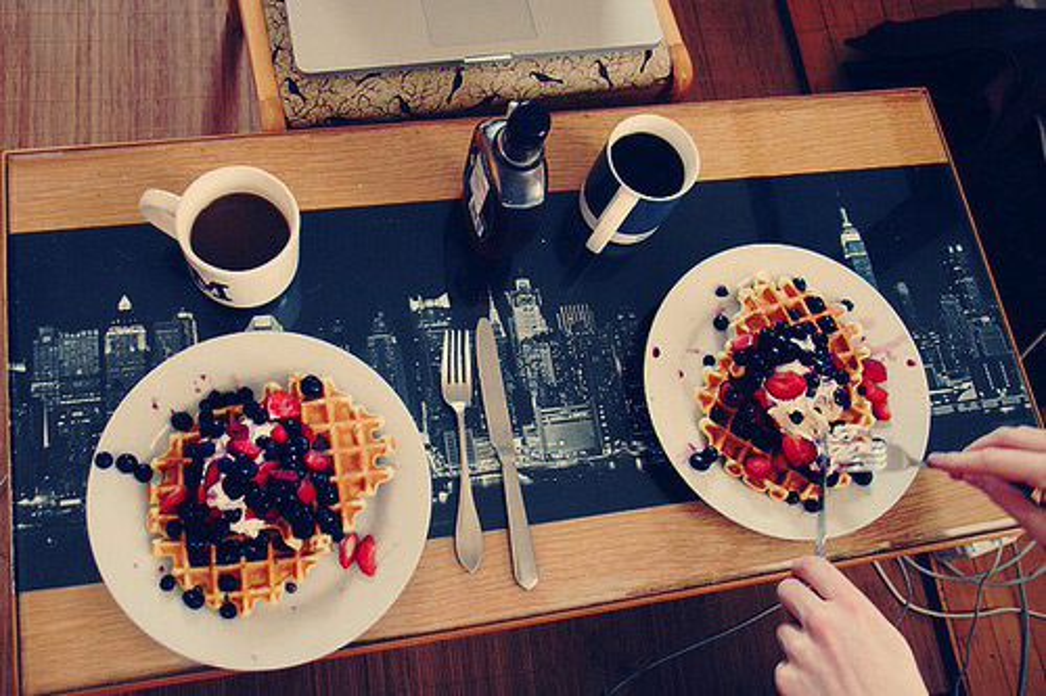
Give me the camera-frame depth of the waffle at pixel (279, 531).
35.6 inches

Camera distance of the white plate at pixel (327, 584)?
35.8 inches

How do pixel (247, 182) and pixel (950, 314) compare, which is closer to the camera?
pixel (247, 182)

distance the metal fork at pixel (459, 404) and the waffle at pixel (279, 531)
6.9 inches

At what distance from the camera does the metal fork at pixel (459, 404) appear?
38.6 inches

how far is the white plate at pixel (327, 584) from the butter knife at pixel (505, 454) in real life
6.8 inches

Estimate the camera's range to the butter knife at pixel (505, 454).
38.3 inches

